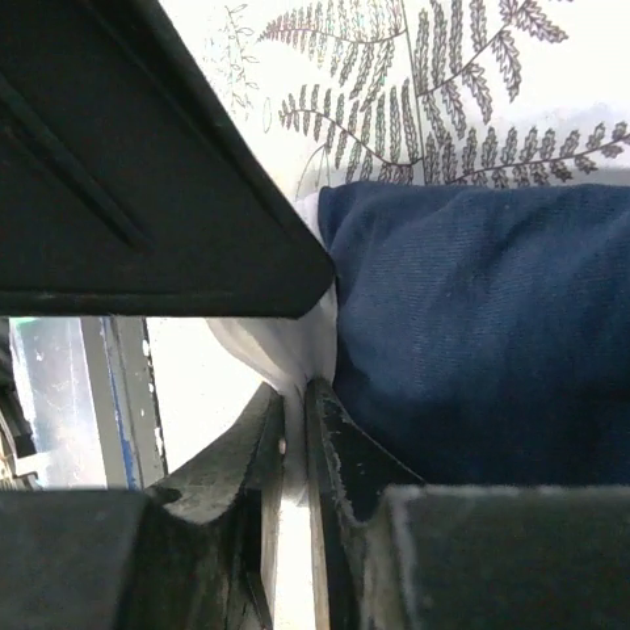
Q: distance left right from fingers to the navy cloth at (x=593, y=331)? Roughly is fine. Use a full sentence.
A: Laterally, the navy cloth lies away from the gripper tips by 4 cm to the right.
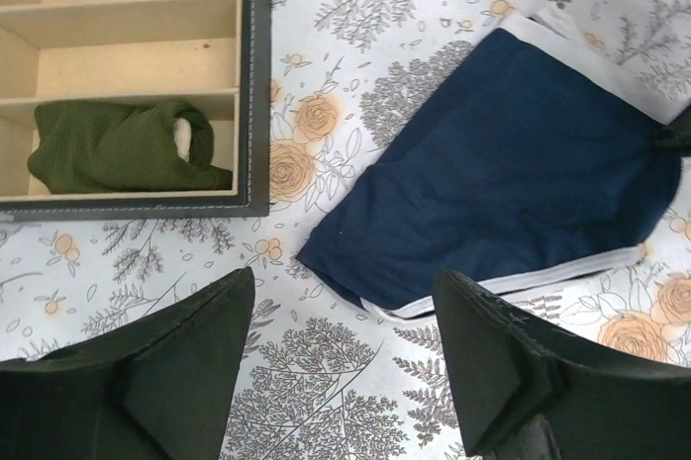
Q: distance left right from fingers to the underwear at (x=515, y=193)? Roughly is fine. Use a full sentence.
A: Laterally, the underwear at (x=515, y=193) lies away from the gripper tips by 10 cm to the right.
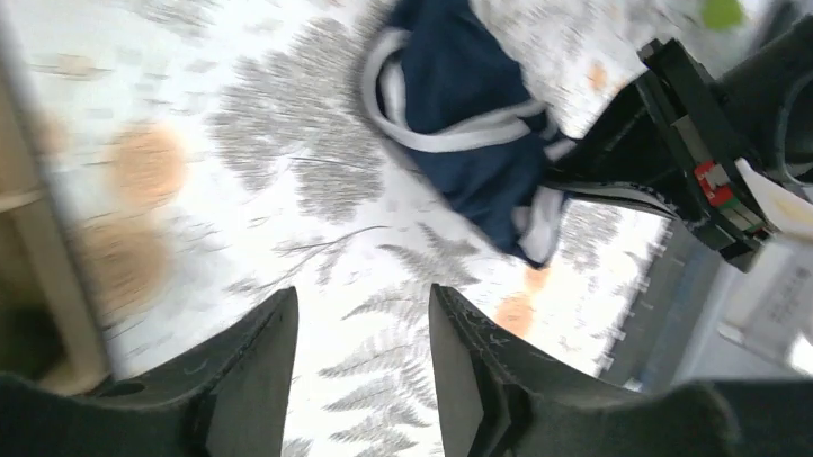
Q: distance left right from fingers to the navy cloth at (x=463, y=83)? Roughly is fine. Use a full sentence.
A: Laterally, the navy cloth at (x=463, y=83) lies away from the gripper tips by 5 cm to the right.
